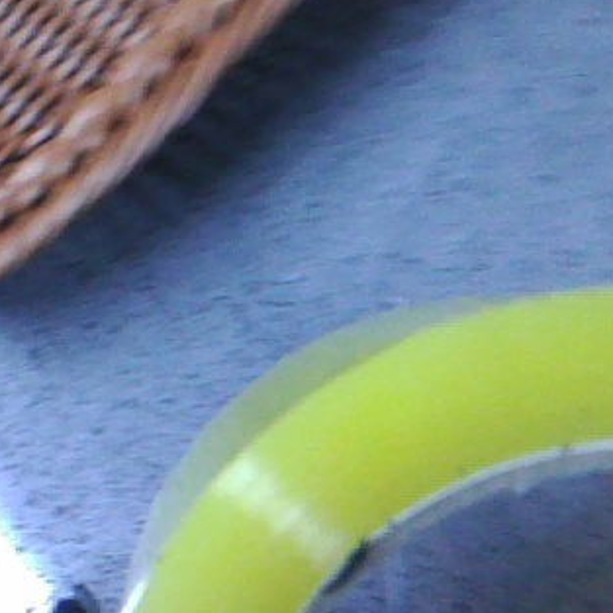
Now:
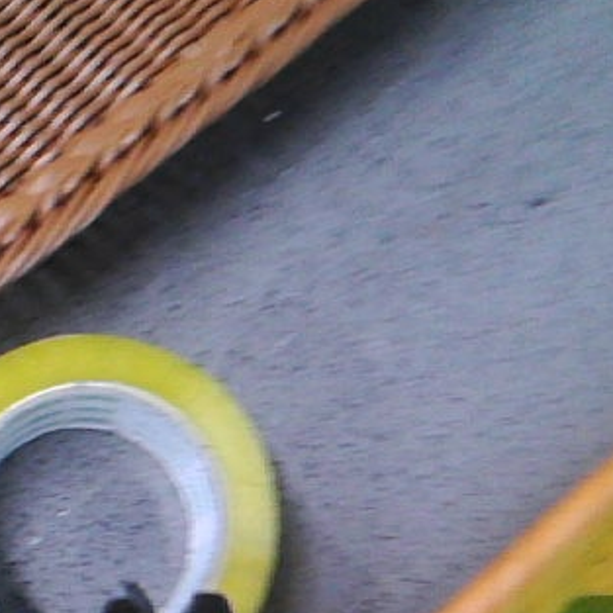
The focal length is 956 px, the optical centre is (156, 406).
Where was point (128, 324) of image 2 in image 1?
[258, 230]
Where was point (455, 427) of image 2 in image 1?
out of view
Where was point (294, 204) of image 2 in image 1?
[460, 58]
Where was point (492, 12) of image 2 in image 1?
out of view
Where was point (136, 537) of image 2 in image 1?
hidden
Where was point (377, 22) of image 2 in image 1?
out of view
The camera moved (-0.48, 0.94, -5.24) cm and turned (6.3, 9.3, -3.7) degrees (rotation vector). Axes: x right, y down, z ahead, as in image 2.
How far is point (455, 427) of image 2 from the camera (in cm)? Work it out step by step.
Match in image 1: out of view, so can't triangulate
Estimated depth ≈ 34.4 cm
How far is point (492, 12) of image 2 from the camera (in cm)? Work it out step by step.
Match in image 1: out of view, so can't triangulate
Estimated depth ≈ 39.0 cm
